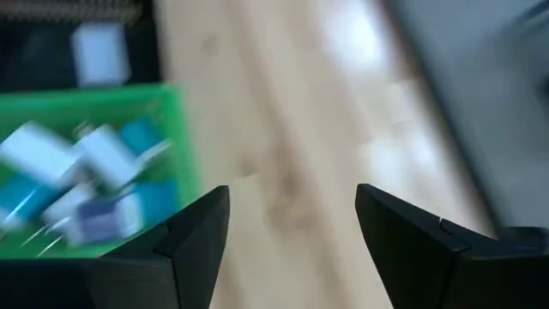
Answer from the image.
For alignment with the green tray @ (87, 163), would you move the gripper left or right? Left
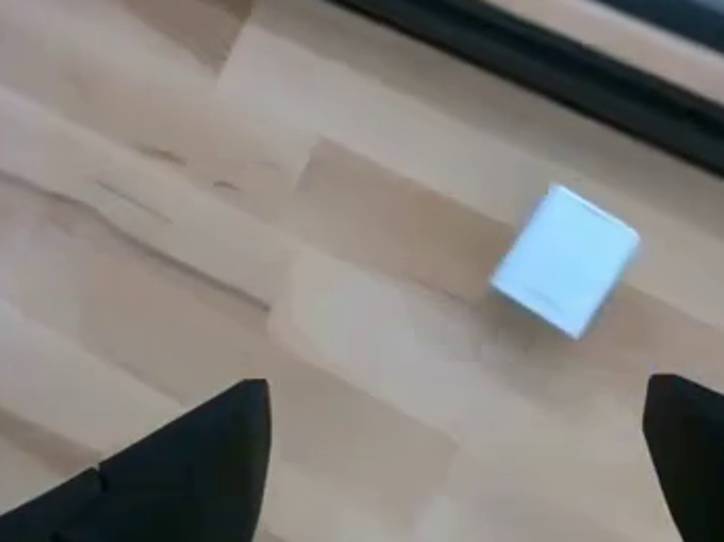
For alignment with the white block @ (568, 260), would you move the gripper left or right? Right
